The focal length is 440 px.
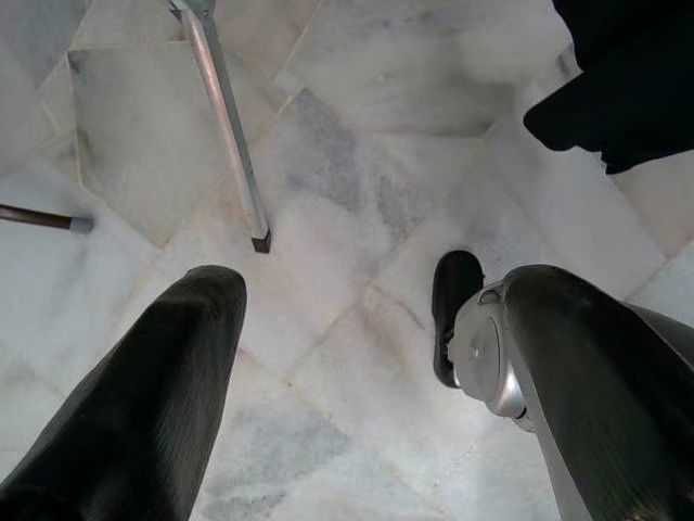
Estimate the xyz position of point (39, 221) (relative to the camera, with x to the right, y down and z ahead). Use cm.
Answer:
(-44.1, -5.4, 62.1)

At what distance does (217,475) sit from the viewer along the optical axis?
0.67m

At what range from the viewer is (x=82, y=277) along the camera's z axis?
675mm

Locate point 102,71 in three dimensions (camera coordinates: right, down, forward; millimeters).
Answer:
(-376, -286, 663)

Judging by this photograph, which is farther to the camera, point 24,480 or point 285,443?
point 285,443

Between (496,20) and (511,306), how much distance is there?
65.0 centimetres

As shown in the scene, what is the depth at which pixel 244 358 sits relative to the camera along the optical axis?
656 millimetres

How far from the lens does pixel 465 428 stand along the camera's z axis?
0.63 m

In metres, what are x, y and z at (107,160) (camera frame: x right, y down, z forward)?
(-0.369, -0.151, 0.666)

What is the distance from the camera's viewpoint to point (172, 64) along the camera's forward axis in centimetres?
65.4

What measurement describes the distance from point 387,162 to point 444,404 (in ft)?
1.18

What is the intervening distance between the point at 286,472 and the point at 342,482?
0.08m

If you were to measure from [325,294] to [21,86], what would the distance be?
569 millimetres

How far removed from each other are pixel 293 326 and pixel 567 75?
53.0cm

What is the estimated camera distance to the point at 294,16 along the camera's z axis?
2.105 feet

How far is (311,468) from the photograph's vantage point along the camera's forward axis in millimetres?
653

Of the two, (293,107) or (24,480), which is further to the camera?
(293,107)

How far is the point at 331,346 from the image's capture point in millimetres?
646

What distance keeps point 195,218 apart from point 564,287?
63.6cm

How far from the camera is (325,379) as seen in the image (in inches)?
25.48
